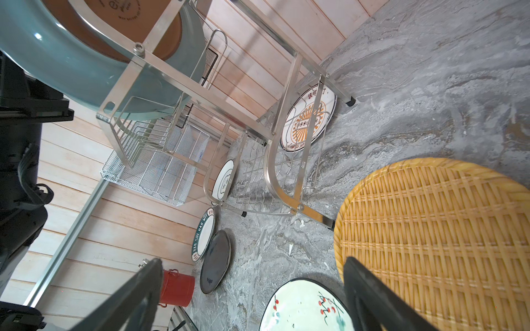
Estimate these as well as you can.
Direction to move the gripper sideways, away from the yellow woven plate at 433,224: left.
Best lateral move for the gripper to clear the grey-blue plate at 83,74: right.
Vertical direction of the yellow woven plate at 433,224 from the grey-blue plate at 83,74 in the frame: down
